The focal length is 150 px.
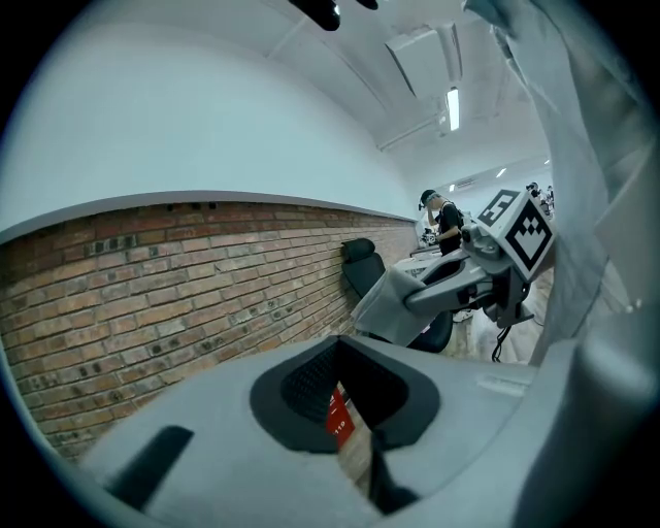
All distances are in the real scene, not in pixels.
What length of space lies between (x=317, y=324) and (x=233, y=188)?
843 mm

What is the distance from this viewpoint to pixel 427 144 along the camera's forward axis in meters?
2.709

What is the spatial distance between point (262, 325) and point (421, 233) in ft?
13.543

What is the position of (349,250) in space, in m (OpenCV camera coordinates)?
(0.112, -0.088, 1.088)

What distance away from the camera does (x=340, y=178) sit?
118.5 cm

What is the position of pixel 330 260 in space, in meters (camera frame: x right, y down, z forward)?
(-0.019, -0.015, 1.123)

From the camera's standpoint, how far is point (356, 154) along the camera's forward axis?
1.558 meters

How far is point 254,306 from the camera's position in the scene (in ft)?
2.196

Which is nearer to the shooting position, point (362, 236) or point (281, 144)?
point (281, 144)

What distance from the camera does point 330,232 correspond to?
118.2 centimetres

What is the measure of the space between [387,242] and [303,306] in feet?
5.045

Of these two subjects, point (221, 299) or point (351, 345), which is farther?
point (221, 299)

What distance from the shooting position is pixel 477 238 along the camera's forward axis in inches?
6.28

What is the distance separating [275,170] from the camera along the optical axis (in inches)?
28.21

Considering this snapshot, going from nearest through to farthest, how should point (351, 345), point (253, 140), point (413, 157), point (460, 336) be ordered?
point (351, 345)
point (253, 140)
point (460, 336)
point (413, 157)

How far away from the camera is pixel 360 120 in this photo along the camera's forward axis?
207.7 centimetres

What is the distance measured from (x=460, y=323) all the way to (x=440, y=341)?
1078 mm

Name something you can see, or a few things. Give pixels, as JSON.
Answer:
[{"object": "person", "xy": [446, 223]}, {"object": "red box", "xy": [337, 413]}]
